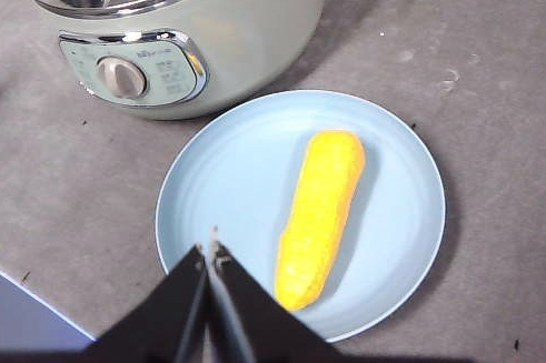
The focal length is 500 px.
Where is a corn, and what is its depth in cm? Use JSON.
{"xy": [335, 160], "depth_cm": 34.1}
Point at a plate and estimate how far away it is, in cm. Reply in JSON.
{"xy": [230, 180], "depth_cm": 40.1}
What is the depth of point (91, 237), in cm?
41.4
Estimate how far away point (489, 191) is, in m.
0.341
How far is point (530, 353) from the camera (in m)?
0.282
